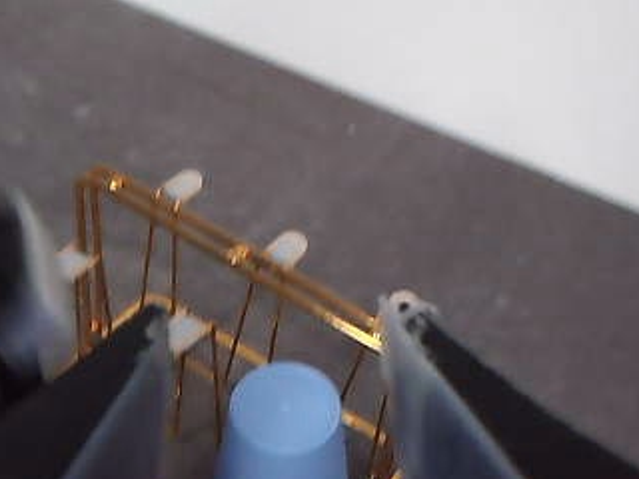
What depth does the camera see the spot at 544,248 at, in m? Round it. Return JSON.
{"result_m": 0.79}
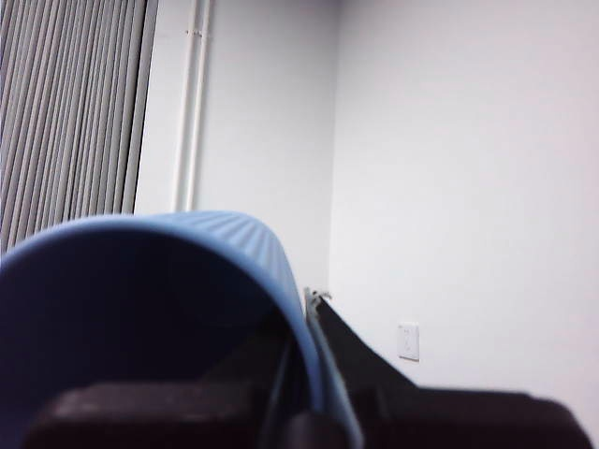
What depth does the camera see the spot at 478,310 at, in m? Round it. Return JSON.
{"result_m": 0.99}
